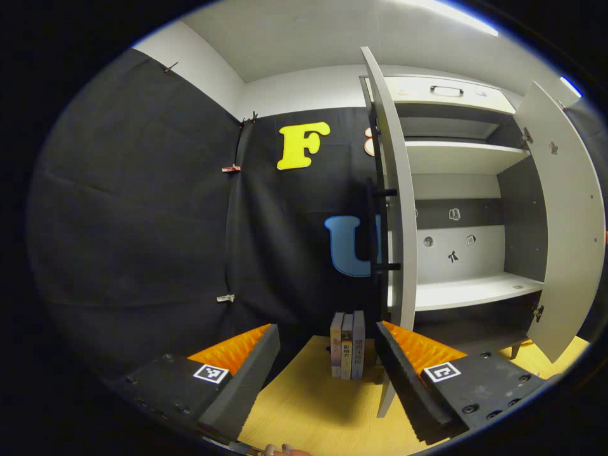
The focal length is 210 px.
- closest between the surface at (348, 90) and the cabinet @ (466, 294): the cabinet @ (466, 294)
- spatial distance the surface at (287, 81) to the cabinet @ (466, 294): 1.815 m
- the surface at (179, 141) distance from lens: 0.660 m
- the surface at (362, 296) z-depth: 0.842 m
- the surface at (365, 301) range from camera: 0.836 m
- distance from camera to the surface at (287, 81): 1.193 m
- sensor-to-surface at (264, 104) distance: 1.191 m
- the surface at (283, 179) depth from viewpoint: 0.969 m
